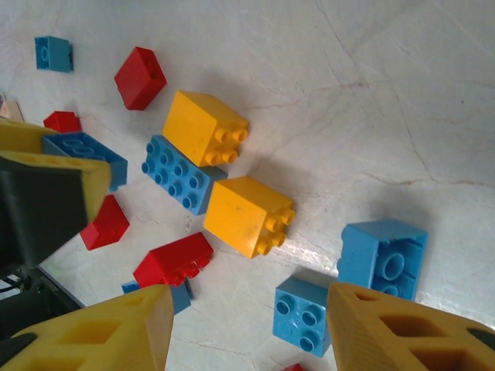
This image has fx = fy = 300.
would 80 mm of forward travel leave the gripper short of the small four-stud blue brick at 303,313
Nope

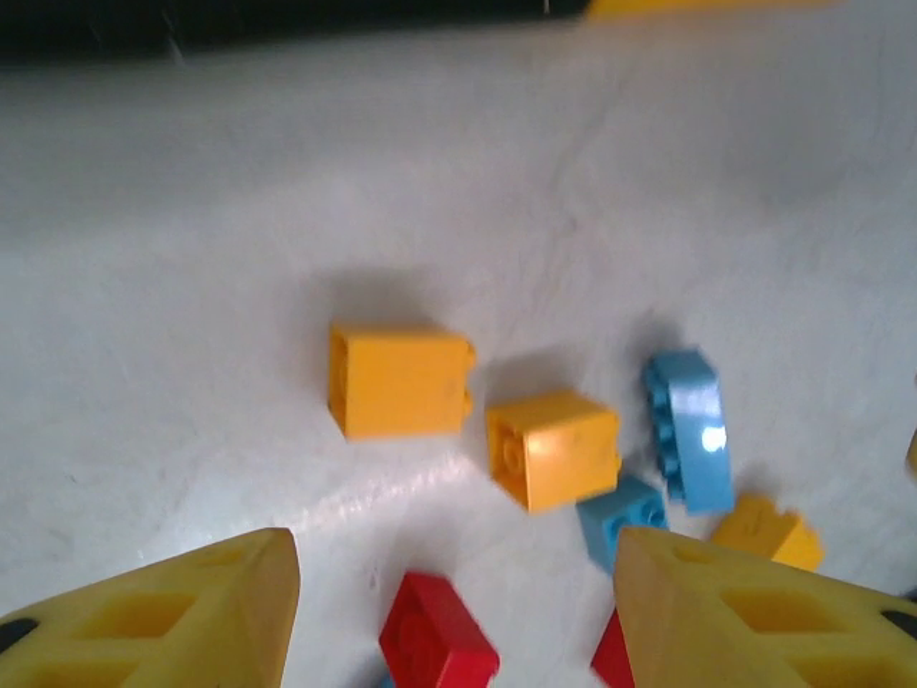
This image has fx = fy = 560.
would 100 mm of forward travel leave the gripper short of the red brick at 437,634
Nope

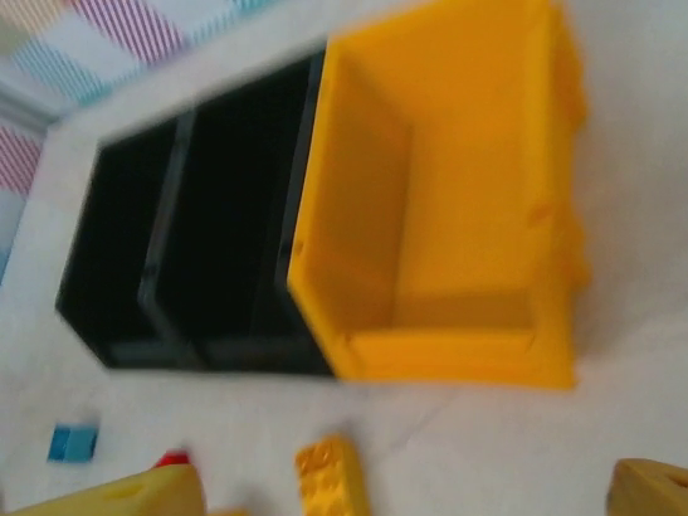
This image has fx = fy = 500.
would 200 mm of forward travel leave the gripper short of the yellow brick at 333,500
Nope

